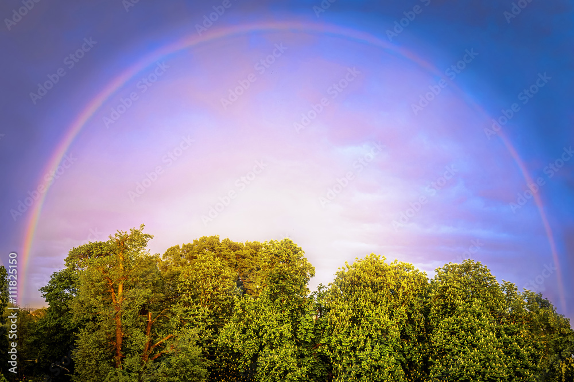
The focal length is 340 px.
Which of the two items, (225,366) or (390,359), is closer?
(390,359)

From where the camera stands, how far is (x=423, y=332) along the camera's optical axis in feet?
131

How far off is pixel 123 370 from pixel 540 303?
69921 millimetres

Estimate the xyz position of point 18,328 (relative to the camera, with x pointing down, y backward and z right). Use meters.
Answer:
(25.88, -64.50, -50.30)

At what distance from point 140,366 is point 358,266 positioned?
25780 millimetres

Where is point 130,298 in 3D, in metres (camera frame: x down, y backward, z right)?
(11.42, -36.50, -16.59)

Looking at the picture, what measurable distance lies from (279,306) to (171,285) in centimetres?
1559

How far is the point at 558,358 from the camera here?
46.9m

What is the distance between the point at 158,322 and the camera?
136 feet

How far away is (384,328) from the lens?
3697cm

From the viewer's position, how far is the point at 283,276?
137 feet

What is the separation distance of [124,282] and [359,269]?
1056 inches

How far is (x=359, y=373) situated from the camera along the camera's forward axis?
35.7 metres

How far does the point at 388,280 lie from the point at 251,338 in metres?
17.2

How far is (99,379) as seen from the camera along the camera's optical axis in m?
34.1

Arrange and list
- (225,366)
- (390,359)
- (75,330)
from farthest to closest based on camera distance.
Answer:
(75,330) → (225,366) → (390,359)

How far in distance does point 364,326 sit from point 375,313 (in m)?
1.82

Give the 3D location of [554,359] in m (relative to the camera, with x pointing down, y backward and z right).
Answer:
(22.77, -46.34, 36.06)

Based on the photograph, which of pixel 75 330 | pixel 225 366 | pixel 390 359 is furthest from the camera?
pixel 75 330

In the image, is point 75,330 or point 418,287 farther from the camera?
point 75,330

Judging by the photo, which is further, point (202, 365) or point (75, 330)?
point (75, 330)

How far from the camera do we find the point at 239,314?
137 feet

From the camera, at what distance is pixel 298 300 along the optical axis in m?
41.3
